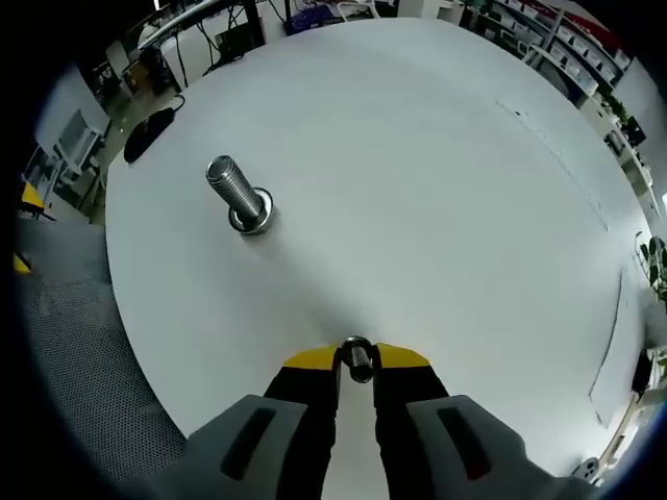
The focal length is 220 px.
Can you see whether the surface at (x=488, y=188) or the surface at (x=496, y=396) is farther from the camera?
surface at (x=488, y=188)
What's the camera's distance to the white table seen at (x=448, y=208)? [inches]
6.5
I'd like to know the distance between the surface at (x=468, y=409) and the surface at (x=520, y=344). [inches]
5.7
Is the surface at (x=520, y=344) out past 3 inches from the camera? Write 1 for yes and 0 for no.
1
